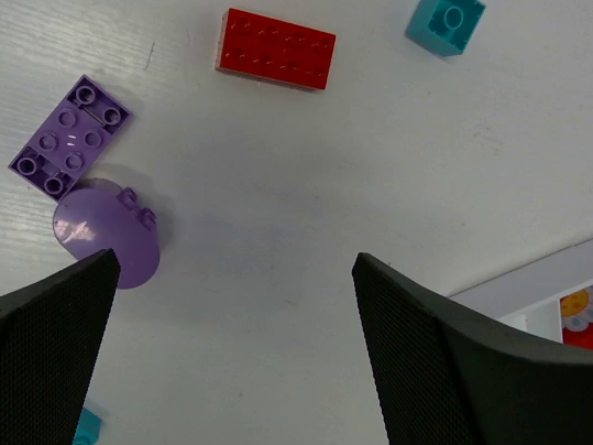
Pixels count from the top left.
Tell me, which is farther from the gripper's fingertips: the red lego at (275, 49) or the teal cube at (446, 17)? teal cube
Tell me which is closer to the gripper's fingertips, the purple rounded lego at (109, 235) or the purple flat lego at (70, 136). purple rounded lego
